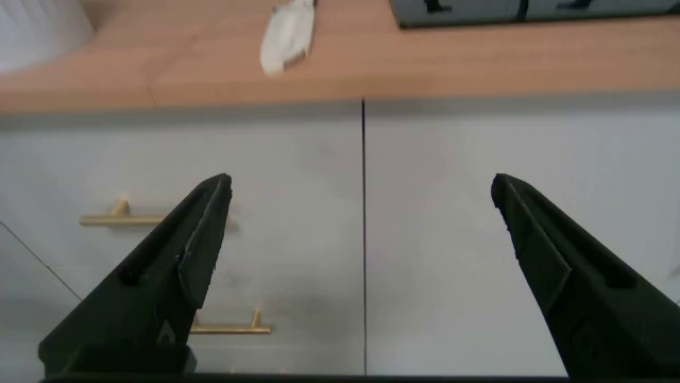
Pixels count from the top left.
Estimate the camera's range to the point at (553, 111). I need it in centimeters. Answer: 30.4 cm
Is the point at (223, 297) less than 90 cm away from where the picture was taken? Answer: Yes
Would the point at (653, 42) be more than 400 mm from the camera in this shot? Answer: No
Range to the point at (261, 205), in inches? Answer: 15.7 in
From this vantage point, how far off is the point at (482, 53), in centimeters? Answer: 26.4 cm
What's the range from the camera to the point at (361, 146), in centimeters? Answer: 33.7 cm
